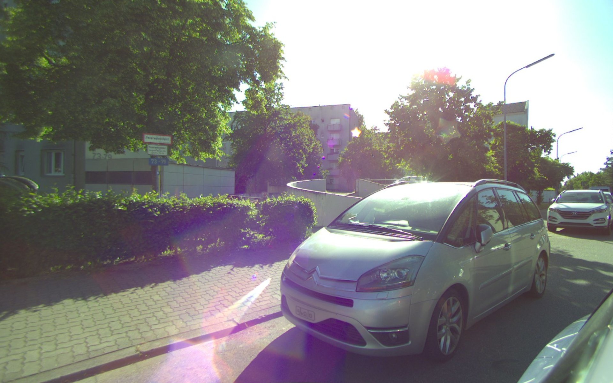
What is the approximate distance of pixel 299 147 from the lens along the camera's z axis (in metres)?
25.0

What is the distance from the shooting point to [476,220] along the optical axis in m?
3.36

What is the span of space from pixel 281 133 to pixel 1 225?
77.8 ft

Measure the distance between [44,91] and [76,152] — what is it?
7488 millimetres

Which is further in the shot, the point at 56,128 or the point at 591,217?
the point at 591,217

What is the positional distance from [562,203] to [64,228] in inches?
617

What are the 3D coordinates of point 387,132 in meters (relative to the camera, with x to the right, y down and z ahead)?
(4.22, -2.64, 15.65)

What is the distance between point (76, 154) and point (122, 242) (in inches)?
490

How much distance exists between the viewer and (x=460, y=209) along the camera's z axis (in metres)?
3.25

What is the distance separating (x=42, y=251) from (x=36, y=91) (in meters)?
6.25

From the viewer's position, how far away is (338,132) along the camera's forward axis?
61175 millimetres

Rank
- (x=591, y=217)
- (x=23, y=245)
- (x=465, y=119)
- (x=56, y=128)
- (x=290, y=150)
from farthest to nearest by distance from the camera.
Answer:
1. (x=290, y=150)
2. (x=465, y=119)
3. (x=591, y=217)
4. (x=56, y=128)
5. (x=23, y=245)

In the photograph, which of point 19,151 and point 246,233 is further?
point 19,151

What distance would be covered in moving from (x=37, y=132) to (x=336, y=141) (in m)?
53.2

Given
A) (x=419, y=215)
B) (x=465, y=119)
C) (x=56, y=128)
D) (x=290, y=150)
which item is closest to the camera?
(x=419, y=215)

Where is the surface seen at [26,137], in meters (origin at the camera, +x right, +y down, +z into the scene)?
(-7.87, -1.39, 9.04)

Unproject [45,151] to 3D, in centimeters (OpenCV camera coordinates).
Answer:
(-1300, -179, 1604)

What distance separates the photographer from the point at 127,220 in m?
5.51

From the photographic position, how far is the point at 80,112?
734 cm

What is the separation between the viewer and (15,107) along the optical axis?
8.41m

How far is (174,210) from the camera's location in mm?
6037

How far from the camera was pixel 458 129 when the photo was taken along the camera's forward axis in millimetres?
13112

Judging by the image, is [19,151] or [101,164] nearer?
[101,164]
